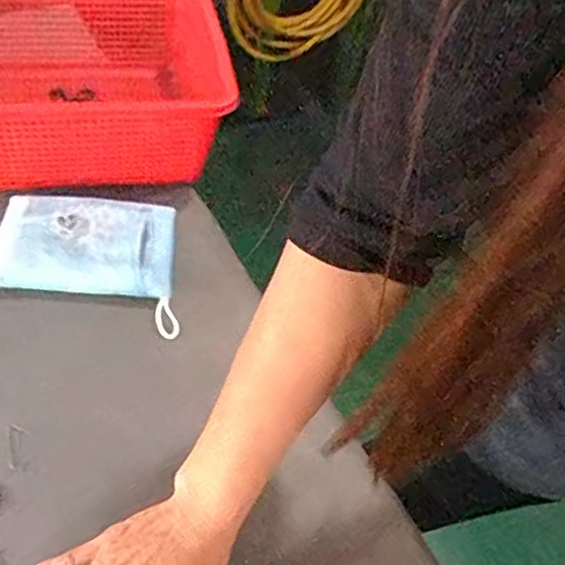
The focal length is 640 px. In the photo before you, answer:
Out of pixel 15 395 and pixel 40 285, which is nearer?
pixel 15 395

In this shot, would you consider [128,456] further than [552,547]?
No

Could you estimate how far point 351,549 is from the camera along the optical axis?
0.457 meters

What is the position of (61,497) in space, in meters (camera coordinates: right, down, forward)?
(-0.163, 0.159, 0.446)

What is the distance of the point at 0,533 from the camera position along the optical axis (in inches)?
16.47

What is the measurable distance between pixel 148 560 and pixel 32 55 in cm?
64.1

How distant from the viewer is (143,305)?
570 mm

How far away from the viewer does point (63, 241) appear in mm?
578

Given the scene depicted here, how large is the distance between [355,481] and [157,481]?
14.9 centimetres

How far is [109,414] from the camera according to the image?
50.1 centimetres

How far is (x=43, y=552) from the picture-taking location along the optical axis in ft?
1.371

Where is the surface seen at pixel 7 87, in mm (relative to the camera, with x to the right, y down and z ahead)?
(-340, -239, 772)

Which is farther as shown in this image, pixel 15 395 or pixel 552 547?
pixel 552 547

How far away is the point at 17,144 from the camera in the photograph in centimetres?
59.4

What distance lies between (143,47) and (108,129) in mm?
262

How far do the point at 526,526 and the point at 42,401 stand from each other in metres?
0.455

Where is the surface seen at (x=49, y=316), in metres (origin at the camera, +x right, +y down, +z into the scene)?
(-0.209, 0.031, 0.550)

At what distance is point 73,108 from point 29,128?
4.7 cm

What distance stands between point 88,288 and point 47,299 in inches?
1.53

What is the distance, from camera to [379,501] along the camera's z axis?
0.474 metres

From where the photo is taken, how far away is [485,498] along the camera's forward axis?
0.633 metres
